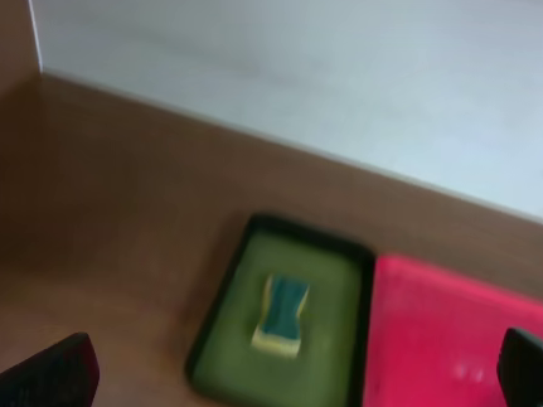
Please report the distance between the lens and point <77, 58>. Report lengths in millimeters. Answer in a sentence. -> It's about 794 mm away.
Measure point <476, 146> to point <270, 22>, straight line. Report lengths in millimeters. Tell me briefly. -> Around 423 mm, point to point.
depth of point <153, 81>
Report lengths in millimeters. Tell me briefly. -> Maybe 788 mm.
Estimate depth: point <160, 28>. Report lengths in millimeters. Tell me briefly. -> Depth: 716 mm.
How far is point <160, 28> from point <153, 81> in millimeters? Answer in a sentence. -> They're about 105 mm apart.
closest to cam between point <476, 146> and point <64, 335>? Answer in a sentence. -> It's point <64, 335>.
Could you estimate how far point <183, 61> is from the camera in millimeters? Answer in a sentence. -> I'd estimate 746 mm.
Give me the range from the camera to point <270, 22>. Report lengths in millimeters. Tell me briefly. -> Estimated at 665 mm.
